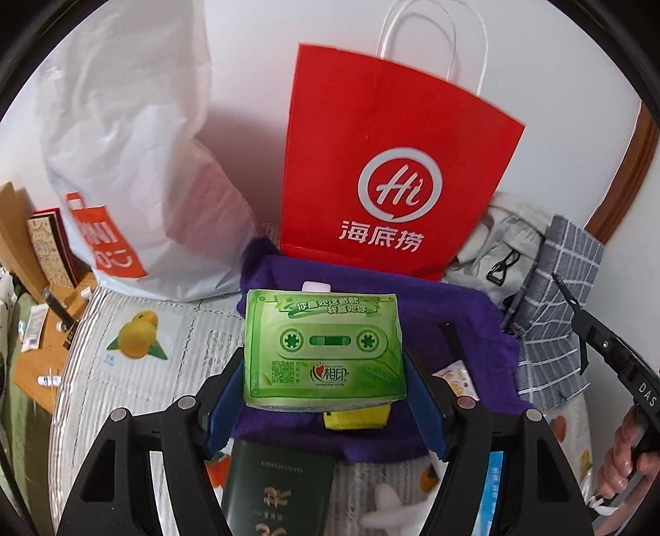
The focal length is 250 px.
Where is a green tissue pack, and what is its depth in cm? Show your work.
Location: (322, 342)
Edges: (244, 349), (401, 352)
Span in the image = √((401 − 244)² + (352 − 349)²) = 157 px
Real span ≈ 6.7 cm
Distance = focal length × real span ÷ span in the image = 250 × 6.7 ÷ 157 = 10.7 cm
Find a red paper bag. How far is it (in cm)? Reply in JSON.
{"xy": [392, 181], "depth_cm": 22.1}
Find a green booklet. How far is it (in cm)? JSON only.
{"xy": [276, 486], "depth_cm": 13.7}
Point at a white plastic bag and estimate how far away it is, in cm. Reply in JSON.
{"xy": [131, 156], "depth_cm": 11.4}
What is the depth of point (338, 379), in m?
0.097
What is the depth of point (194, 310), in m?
0.273
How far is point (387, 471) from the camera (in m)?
0.203
